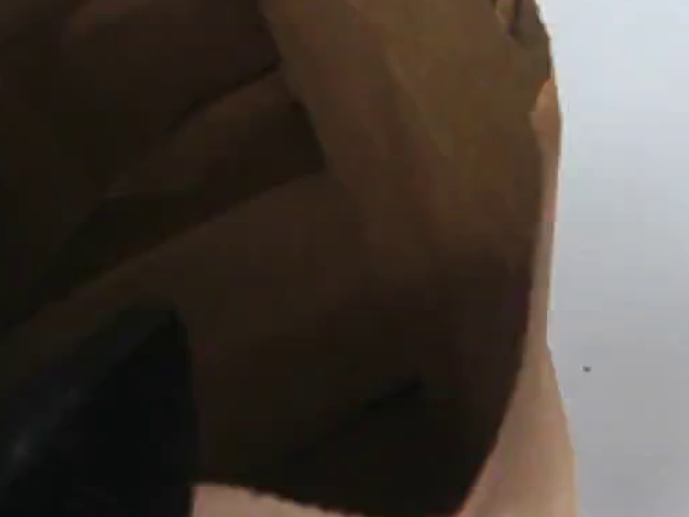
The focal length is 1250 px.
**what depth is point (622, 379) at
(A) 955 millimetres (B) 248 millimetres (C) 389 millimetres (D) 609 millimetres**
(C) 389 millimetres

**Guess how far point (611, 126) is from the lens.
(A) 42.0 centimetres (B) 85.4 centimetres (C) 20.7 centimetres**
(A) 42.0 centimetres

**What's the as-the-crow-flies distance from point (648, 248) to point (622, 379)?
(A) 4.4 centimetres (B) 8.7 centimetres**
(A) 4.4 centimetres

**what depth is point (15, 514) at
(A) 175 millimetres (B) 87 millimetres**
(B) 87 millimetres

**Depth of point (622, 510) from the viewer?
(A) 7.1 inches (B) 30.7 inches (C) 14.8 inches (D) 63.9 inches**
(C) 14.8 inches

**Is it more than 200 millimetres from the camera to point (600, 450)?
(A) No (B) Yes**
(B) Yes

